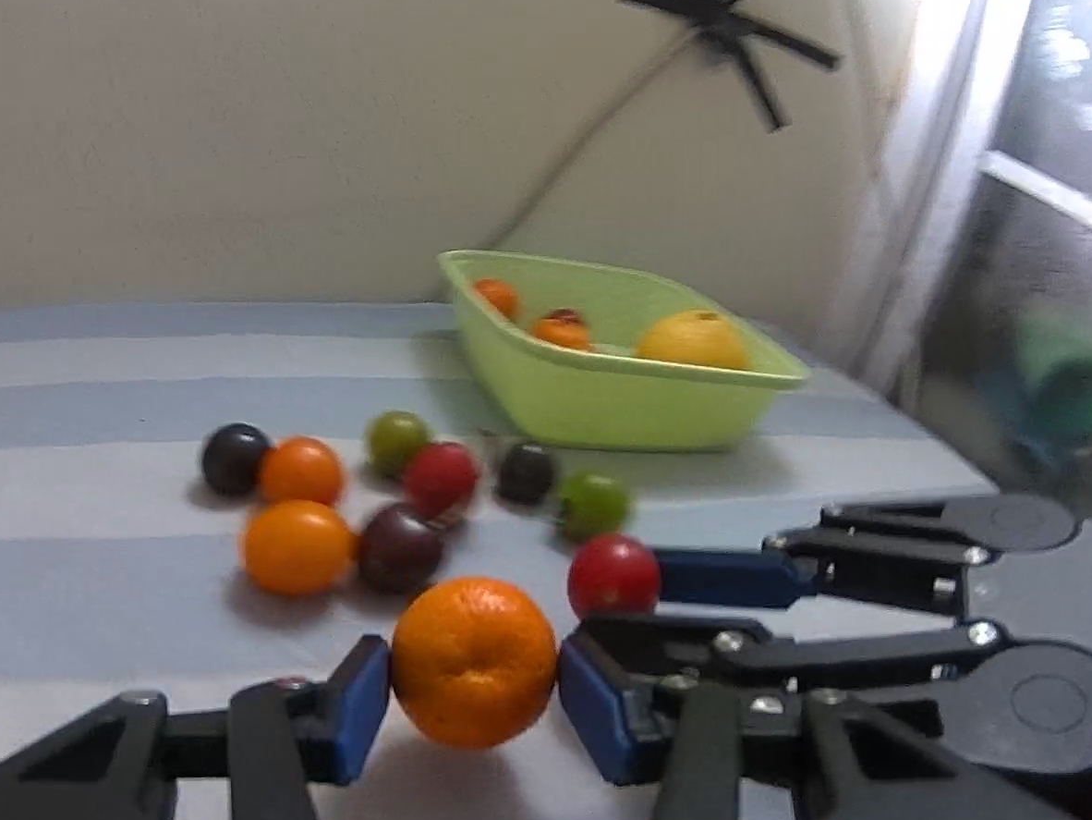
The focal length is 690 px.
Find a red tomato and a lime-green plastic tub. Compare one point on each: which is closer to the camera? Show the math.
Red tomato: at (613, 571), depth ≈ 18.1 cm
Lime-green plastic tub: at (562, 396), depth ≈ 29.2 cm
Comparison: 18.1 < 29.2
Closer: red tomato
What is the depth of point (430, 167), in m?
0.410
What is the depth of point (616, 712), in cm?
10.5
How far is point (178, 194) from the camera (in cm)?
35.8
